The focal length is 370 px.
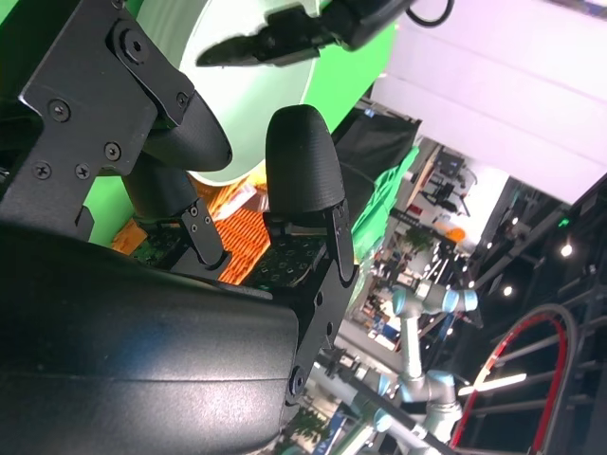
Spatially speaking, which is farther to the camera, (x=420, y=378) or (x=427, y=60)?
(x=427, y=60)

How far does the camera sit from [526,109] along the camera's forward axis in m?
2.321

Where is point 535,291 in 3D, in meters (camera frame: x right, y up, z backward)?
(3.058, -0.871, -4.893)

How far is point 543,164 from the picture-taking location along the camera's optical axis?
2.511 meters

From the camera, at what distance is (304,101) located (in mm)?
638

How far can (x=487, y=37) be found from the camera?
216.5 cm

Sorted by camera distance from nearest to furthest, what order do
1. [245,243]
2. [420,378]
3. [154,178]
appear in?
[154,178] → [245,243] → [420,378]

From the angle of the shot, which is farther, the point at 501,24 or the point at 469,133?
the point at 469,133

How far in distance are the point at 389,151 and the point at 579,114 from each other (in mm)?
1699

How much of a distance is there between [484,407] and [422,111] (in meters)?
4.016

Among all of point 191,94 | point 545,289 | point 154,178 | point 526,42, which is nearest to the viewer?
point 191,94

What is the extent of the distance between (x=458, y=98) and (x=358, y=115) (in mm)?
1626

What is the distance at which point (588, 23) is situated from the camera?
1856 millimetres

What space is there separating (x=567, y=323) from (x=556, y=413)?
3.427ft

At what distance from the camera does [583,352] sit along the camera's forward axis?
3.506 m

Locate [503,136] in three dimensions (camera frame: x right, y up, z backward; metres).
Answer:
(1.362, 0.629, -2.542)

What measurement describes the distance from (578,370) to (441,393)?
8.774ft

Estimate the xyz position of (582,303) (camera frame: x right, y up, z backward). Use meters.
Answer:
(2.990, -0.839, -3.953)

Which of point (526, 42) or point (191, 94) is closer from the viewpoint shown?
point (191, 94)

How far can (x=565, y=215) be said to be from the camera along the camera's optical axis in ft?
16.395

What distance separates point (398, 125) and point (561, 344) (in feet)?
12.396

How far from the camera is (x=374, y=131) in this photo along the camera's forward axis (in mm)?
1248

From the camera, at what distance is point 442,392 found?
1.641m
